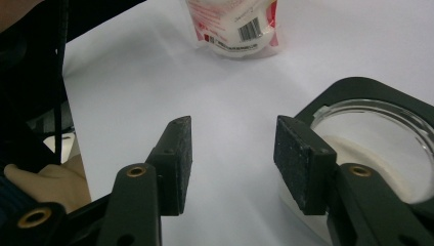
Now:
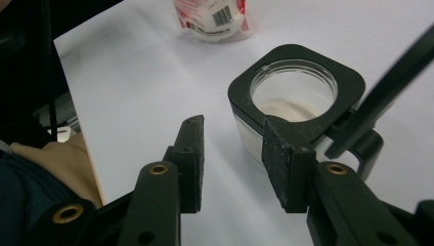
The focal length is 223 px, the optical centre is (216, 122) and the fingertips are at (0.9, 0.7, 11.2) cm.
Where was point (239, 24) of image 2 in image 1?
[267, 39]
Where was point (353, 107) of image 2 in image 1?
out of view
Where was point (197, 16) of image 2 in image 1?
[218, 29]
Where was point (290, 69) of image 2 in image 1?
[357, 110]
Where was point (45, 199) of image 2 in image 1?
out of view
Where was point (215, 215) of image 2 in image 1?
out of view
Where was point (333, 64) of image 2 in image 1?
[430, 110]
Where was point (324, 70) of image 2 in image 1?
[414, 117]
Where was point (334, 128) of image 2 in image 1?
out of view
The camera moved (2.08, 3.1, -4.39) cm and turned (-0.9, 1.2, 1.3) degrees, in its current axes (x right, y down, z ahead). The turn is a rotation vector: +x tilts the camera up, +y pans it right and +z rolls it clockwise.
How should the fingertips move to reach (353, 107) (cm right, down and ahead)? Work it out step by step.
Match in image 1: out of view, so can't triangulate
Estimated depth: about 13.6 cm
Right of the camera = (x - centre x) * depth / focal length = (353 - 216) * 13.6 / 223 = 8.4 cm
Down from the camera = (y - centre y) * depth / focal length = (107 - 122) * 13.6 / 223 = -0.9 cm
From the fingertips = (right, down, depth) - fingertips = (8.4, -0.9, 13.6) - (0.9, 0.7, 11.2) = (7.5, -1.6, 2.4) cm
If I closed now, would that point be between the fingertips? no
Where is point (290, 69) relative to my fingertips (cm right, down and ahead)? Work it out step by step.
Match in image 1: (357, 110)
Lens distortion: small
Without the rotation = (357, 110) rotated by (0.9, -1.2, -1.3) degrees = (350, 104)
Disparity in x = 350 - 290 = 60 px
Pixels from centre = 350 - 216 = 134 px
Depth = (focal length * move right - pixels from centre * move ahead) / disparity = (223 * 2.08 - 134 * (-4.39)) / 60 = (463.84 - (-588.26)) / 60 = 1052.1 / 60 = 17.5 cm
Right of the camera = (x - centre x) * depth / focal length = (290 - 216) * 17.5 / 223 = 5.8 cm
Down from the camera = (y - centre y) * depth / focal length = (69 - 122) * 17.5 / 223 = -4.2 cm
From the fingertips = (right, down, depth) - fingertips = (5.8, -4.2, 17.5) - (0.9, 0.7, 11.2) = (4.9, -4.9, 6.3) cm
If I closed now, would that point be between the fingertips? no
